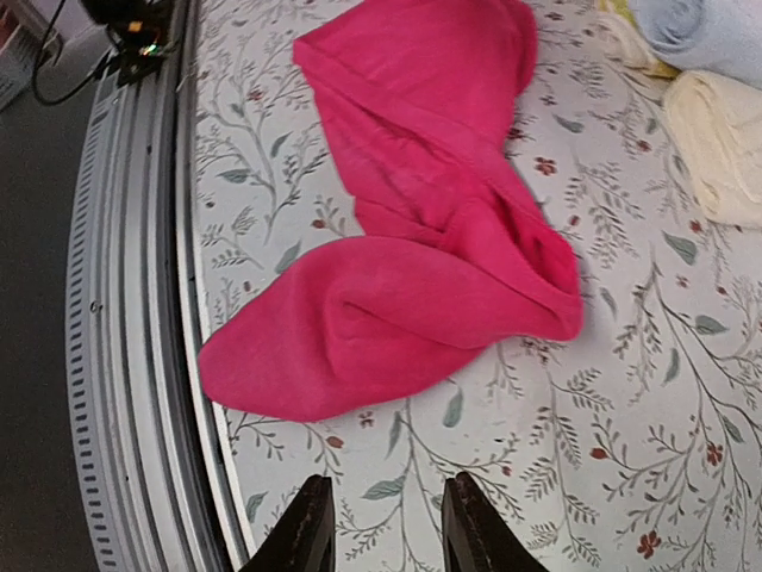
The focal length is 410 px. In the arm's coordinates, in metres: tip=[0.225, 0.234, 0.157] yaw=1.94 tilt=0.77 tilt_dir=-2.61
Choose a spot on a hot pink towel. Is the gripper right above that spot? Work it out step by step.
Hot pink towel: at (458, 268)
Where the gripper would land: (425, 443)
Gap right in the image ≈ 0.025 m
Gap up in the image ≈ 0.097 m
Image right, in the arm's axes = (cos(yaw), sin(yaw)) = (cos(1.94), sin(1.94)) = (-0.361, 0.933)
Image up, in the arm's axes = (-sin(yaw), cos(yaw)) = (-0.933, -0.361)
Move = gap right * image right + gap up * image up = 0.025 * (-0.361, 0.933) + 0.097 * (-0.933, -0.361) = (-0.100, -0.012) m
Target = tip + move = (0.225, 0.234) + (-0.100, -0.012) = (0.125, 0.222) m
Distance to move = sqrt((-0.100)^2 + (-0.012)^2) = 0.101 m
Lined up (within 0.02 m)? 0.101 >= 0.02, so no
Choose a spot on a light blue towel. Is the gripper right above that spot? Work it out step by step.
Light blue towel: at (694, 35)
Where the gripper would land: (425, 443)
Gap right in the image ≈ 0.229 m
Gap up in the image ≈ 0.257 m
Image right, in the arm's axes = (cos(yaw), sin(yaw)) = (cos(1.94), sin(1.94)) = (-0.361, 0.933)
Image up, in the arm's axes = (-sin(yaw), cos(yaw)) = (-0.933, -0.361)
Move = gap right * image right + gap up * image up = 0.229 * (-0.361, 0.933) + 0.257 * (-0.933, -0.361) = (-0.322, 0.121) m
Target = tip + move = (0.225, 0.234) + (-0.322, 0.121) = (-0.097, 0.355) m
Distance to move = sqrt((-0.322)^2 + 0.121^2) = 0.344 m
Lined up (within 0.02 m)? 0.344 >= 0.02, so no
